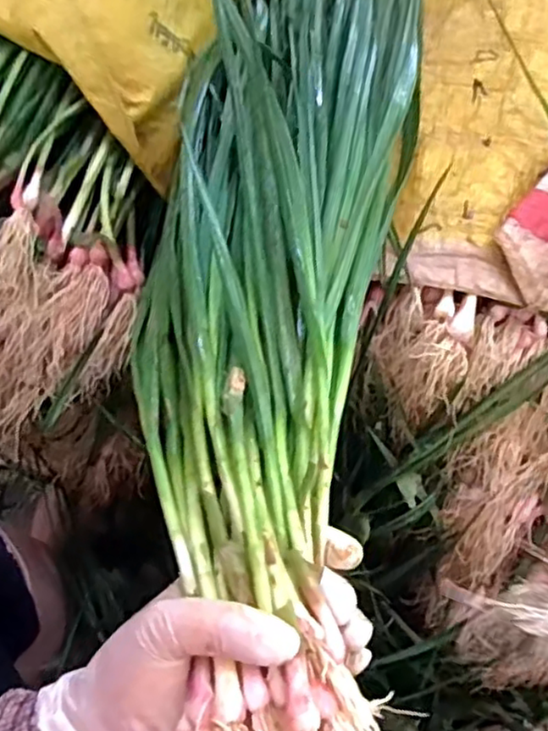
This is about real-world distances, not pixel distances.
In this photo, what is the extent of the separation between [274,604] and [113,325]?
0.256 metres

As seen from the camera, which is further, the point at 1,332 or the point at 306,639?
the point at 1,332

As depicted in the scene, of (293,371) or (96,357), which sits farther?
(96,357)

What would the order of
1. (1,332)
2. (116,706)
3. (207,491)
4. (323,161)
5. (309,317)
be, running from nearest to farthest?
(116,706) < (207,491) < (309,317) < (323,161) < (1,332)

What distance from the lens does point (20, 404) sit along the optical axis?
1.573ft

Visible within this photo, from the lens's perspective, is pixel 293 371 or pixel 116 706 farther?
pixel 293 371

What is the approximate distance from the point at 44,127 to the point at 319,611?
0.358 m

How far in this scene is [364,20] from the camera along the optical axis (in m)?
0.495

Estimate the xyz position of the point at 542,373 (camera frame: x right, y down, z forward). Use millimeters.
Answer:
(180, 7, 453)

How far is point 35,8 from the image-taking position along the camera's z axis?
1.457 ft

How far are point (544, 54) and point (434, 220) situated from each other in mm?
141

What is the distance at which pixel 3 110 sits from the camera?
44.5cm

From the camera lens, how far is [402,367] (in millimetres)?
454

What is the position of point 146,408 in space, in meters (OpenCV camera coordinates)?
(-0.071, 0.025, 0.372)

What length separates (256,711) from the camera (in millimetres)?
266

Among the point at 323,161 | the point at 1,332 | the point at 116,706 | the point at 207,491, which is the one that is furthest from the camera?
the point at 1,332

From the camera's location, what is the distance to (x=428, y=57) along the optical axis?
19.40 inches

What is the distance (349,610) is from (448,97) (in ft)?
1.165

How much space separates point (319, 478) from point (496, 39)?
34.4 cm

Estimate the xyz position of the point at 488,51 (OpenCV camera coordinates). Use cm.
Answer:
(14.6, -21.1, 48.3)

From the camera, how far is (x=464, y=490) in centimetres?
48.5

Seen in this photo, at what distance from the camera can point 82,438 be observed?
1.862 feet

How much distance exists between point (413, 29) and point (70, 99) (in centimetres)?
23.3
